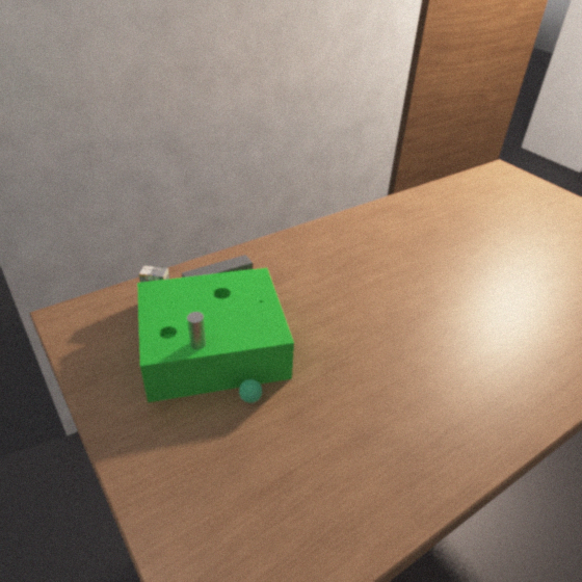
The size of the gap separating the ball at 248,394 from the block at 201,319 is 0.006m.
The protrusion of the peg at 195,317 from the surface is 0.040m.
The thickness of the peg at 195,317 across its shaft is 0.017m.
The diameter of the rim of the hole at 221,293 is 0.022m.
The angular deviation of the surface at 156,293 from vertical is 90 degrees.
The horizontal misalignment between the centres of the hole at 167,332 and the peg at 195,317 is 0.040m.
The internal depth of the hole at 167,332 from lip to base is 0.012m.
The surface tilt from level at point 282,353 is 90 degrees.
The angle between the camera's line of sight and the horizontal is 39 degrees.
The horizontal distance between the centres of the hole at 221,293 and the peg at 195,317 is 0.092m.
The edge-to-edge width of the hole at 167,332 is 0.020m.
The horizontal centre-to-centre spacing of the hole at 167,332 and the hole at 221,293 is 0.091m.
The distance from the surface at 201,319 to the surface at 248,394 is 0.101m.
